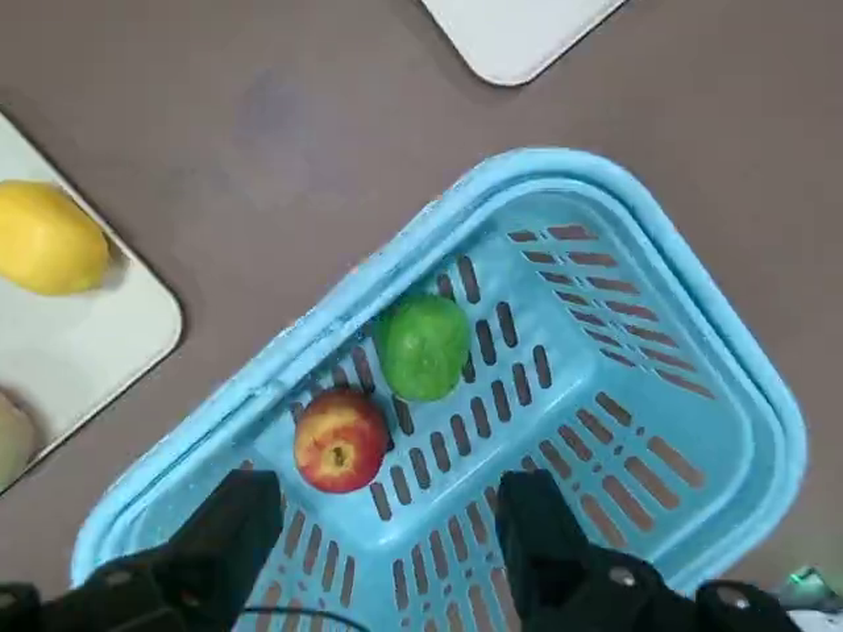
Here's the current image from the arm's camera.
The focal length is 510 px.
how wide is the red apple at pixel column 341, row 440, more than 2.7 centimetres? Yes or no?
Yes.
Which is at a greater distance from the camera, the light blue basket at pixel column 664, row 257 or the red apple at pixel column 341, row 440?
The red apple.
What's the depth to the green apple at pixel column 424, row 345 (cm)?
33.2 centimetres.
